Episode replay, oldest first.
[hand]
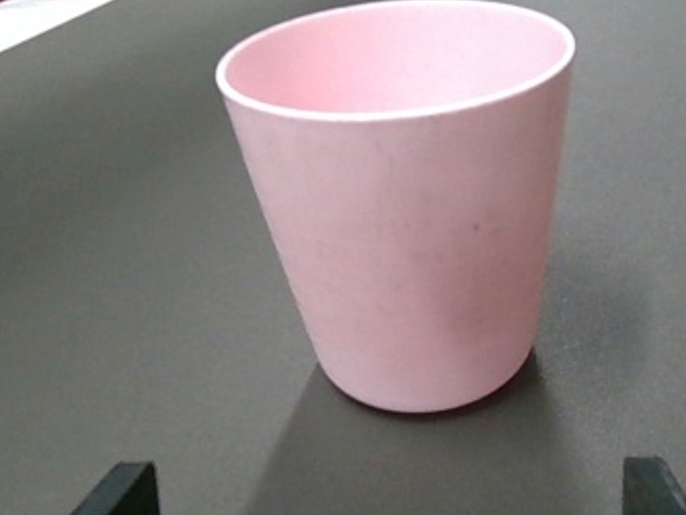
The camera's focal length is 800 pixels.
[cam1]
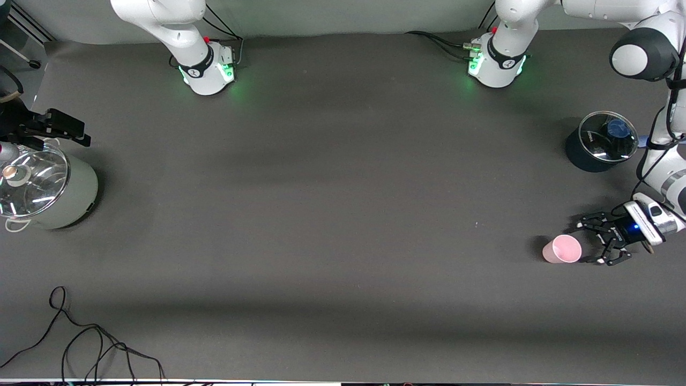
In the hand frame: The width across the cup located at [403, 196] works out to 6.2 centimetres.
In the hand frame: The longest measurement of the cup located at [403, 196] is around 10.1 centimetres.
